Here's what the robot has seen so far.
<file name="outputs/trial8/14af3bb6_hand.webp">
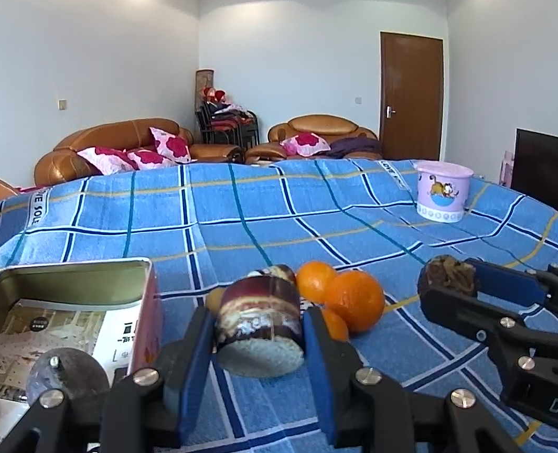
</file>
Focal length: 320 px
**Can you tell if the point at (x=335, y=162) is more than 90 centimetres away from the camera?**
No

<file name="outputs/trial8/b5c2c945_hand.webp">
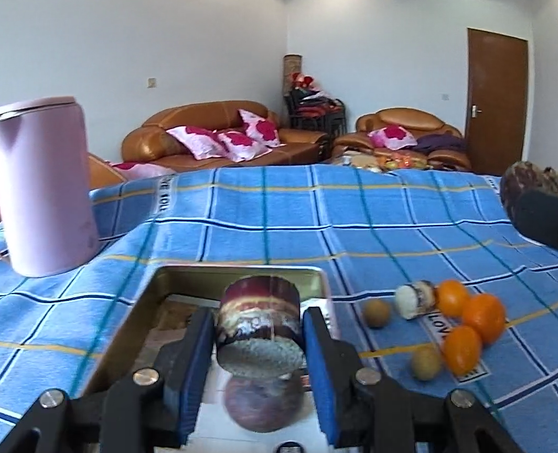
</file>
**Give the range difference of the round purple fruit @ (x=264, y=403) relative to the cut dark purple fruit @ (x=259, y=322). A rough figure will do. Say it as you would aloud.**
Five centimetres

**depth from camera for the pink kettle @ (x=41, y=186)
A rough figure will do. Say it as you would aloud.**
Twenty-nine centimetres

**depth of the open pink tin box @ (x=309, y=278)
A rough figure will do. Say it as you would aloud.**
Twenty-seven centimetres

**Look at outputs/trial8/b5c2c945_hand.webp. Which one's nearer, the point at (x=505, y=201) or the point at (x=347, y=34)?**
The point at (x=505, y=201)

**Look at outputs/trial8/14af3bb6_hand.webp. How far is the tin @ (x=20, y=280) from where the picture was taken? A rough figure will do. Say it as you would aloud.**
Twenty-two centimetres

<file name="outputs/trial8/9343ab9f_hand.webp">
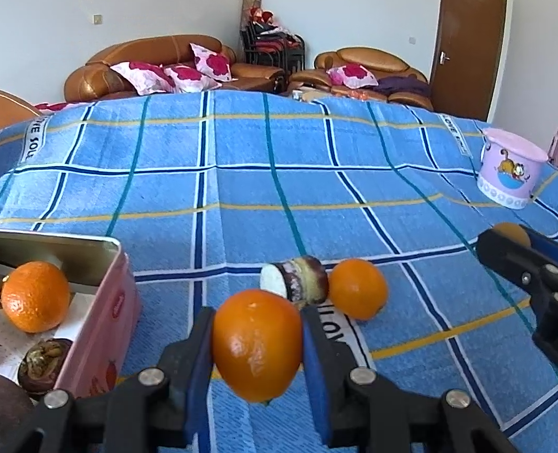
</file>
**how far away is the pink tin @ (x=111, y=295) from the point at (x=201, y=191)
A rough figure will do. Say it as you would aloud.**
Seventeen centimetres

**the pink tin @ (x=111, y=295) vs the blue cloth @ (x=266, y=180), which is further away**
The blue cloth

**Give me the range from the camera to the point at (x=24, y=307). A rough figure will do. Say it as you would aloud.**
Thirteen centimetres

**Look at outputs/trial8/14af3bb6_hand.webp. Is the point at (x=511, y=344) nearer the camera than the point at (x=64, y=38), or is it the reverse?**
The point at (x=511, y=344)

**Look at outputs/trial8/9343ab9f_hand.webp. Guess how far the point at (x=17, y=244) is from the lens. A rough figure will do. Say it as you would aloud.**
Seventeen centimetres

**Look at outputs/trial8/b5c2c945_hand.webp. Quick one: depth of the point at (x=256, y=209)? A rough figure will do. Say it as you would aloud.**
Forty-seven centimetres

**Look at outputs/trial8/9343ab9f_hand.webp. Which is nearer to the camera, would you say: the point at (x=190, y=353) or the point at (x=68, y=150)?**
The point at (x=190, y=353)

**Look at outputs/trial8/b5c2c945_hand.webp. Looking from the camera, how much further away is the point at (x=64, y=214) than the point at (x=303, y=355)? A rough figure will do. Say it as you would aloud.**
Twenty-two centimetres

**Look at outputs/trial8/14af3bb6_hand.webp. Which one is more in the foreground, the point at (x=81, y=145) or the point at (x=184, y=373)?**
The point at (x=184, y=373)

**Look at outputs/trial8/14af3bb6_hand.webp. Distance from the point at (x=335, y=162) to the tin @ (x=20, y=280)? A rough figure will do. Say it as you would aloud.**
Fifty-one centimetres

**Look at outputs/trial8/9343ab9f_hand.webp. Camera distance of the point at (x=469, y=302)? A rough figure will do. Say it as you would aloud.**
Twenty-one centimetres

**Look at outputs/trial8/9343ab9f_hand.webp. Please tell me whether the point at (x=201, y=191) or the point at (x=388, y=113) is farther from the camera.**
The point at (x=388, y=113)

